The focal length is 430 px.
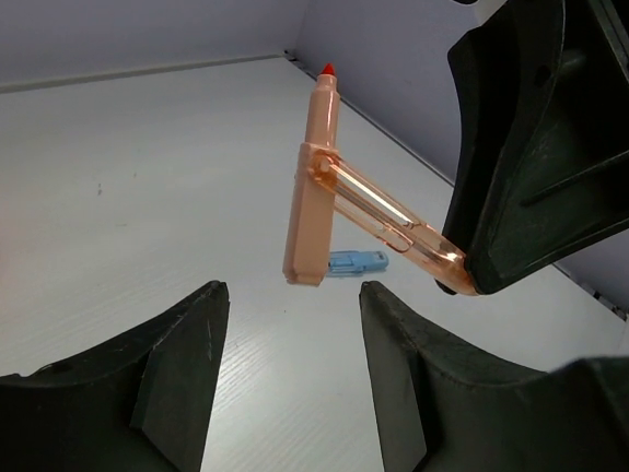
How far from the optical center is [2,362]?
299mm

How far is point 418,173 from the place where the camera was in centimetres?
67.1

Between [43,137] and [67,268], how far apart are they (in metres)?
0.19

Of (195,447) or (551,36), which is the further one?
(551,36)

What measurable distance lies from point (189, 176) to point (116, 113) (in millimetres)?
139

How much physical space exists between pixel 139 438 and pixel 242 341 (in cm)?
30.6

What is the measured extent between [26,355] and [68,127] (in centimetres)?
28.6

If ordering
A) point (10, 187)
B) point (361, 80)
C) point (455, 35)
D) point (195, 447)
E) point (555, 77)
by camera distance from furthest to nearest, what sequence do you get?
point (361, 80) → point (455, 35) → point (10, 187) → point (555, 77) → point (195, 447)

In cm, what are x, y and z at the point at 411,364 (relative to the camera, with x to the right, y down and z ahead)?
(1.8, 2.3, 7.7)

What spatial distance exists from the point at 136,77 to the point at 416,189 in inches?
17.03

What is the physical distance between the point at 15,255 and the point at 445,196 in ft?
1.79

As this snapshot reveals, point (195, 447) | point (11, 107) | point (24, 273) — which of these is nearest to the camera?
point (195, 447)

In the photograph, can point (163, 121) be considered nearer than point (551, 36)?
No

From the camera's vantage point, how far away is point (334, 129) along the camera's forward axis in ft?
0.51

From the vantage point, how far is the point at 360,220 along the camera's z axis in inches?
6.16

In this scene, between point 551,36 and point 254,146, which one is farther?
point 254,146

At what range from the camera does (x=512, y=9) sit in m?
0.17

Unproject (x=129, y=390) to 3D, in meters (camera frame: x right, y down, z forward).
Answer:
(-0.031, 0.026, 0.070)

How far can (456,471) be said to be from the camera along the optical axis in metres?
0.06

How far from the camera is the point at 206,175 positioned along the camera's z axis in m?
0.51

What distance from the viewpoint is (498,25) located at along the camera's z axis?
7.62 inches

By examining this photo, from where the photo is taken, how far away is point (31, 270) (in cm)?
35.3

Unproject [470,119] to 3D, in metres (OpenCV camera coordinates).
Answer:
(0.071, -0.053, 0.195)
